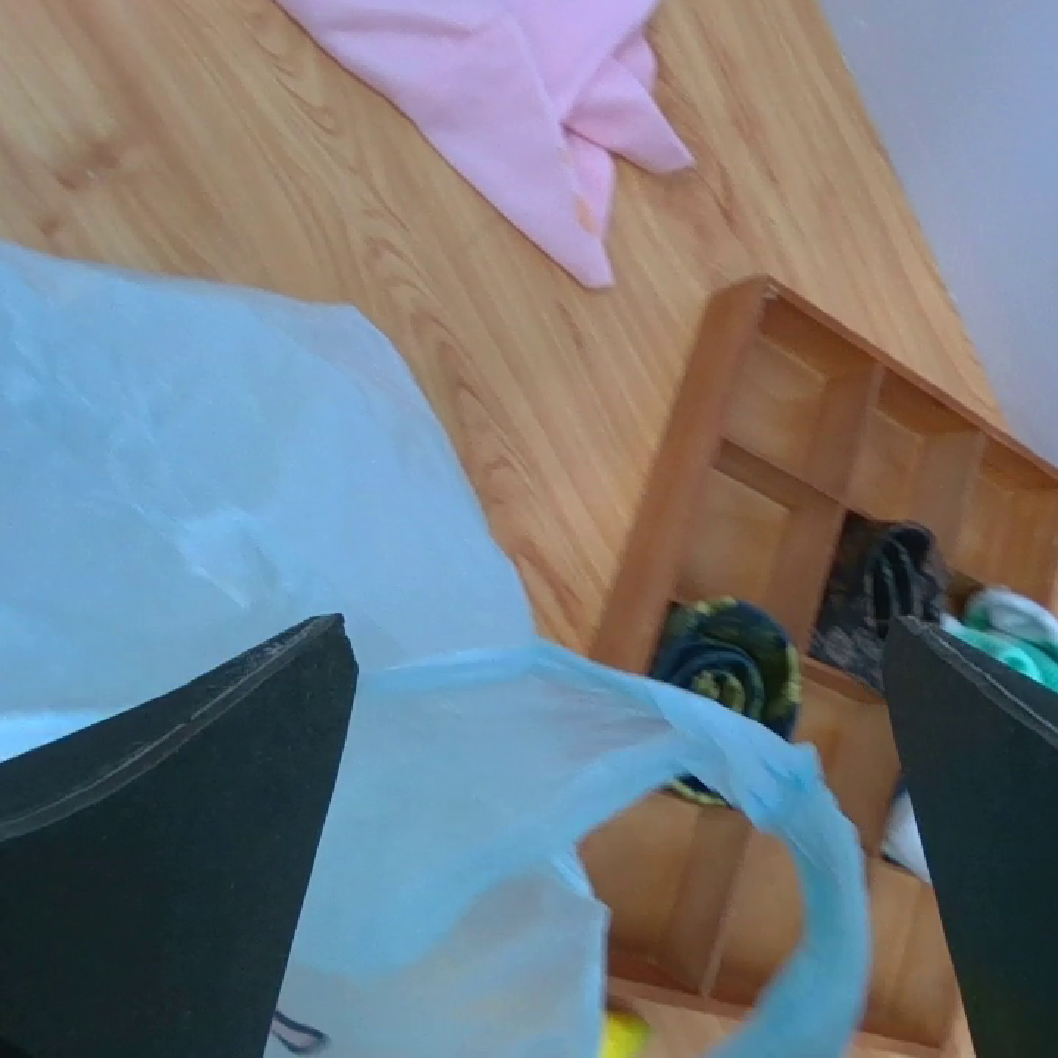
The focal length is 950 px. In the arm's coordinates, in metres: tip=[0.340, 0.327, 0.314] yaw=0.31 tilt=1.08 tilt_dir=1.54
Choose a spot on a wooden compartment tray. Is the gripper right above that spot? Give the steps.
Wooden compartment tray: at (732, 473)
Where the gripper would land: (265, 631)
Gap right in the image ~ 0.232 m
Gap up in the image ~ 0.081 m
Image right, in the arm's axes = (cos(yaw), sin(yaw)) = (cos(0.31), sin(0.31)) = (0.952, 0.305)
Image up, in the arm's axes = (-sin(yaw), cos(yaw)) = (-0.305, 0.952)
Move = gap right * image right + gap up * image up = 0.232 * (0.952, 0.305) + 0.081 * (-0.305, 0.952) = (0.196, 0.148) m
New position = tip + move = (0.340, 0.327) + (0.196, 0.148) = (0.536, 0.475) m
Distance to move = sqrt(0.196**2 + 0.148**2) = 0.246 m
Lined up (within 0.02 m)? 0.246 >= 0.02, so no
